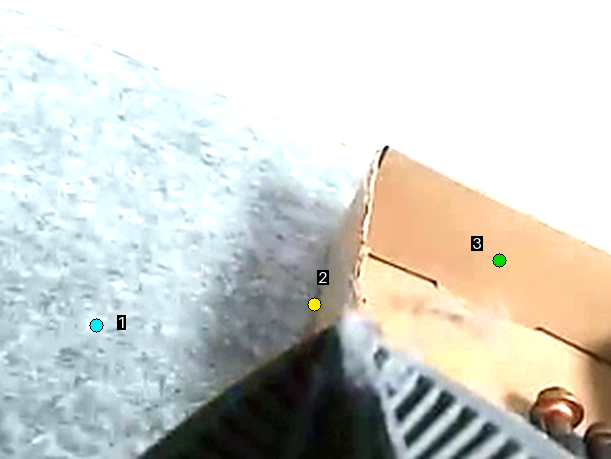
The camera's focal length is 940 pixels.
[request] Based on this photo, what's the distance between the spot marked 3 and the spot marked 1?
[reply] 6.8 inches
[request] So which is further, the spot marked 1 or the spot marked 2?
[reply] The spot marked 2
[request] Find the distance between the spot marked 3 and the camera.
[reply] 15.5 inches
